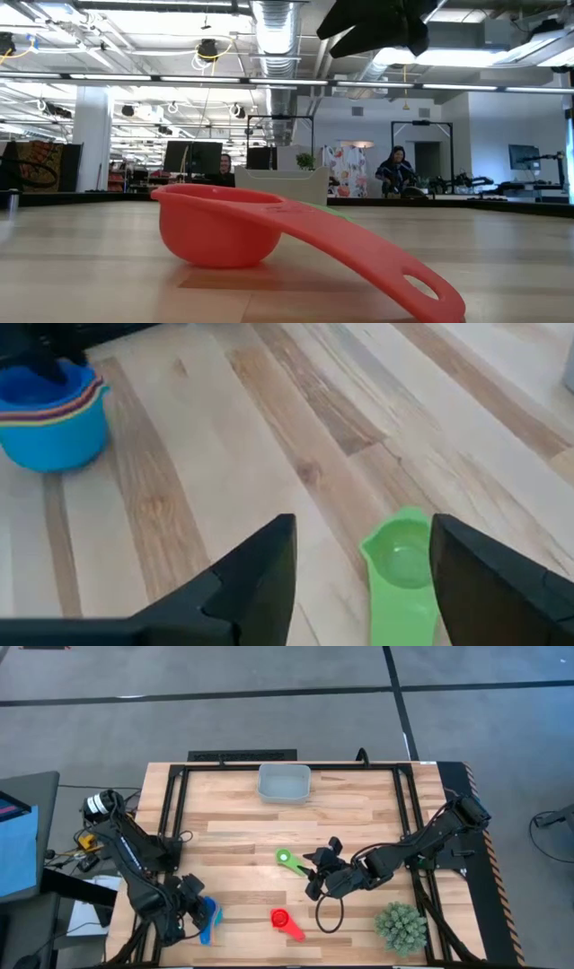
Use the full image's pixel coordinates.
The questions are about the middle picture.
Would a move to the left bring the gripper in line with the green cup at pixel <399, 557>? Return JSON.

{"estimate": false}

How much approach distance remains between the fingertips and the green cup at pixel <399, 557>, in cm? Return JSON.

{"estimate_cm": 15.2}

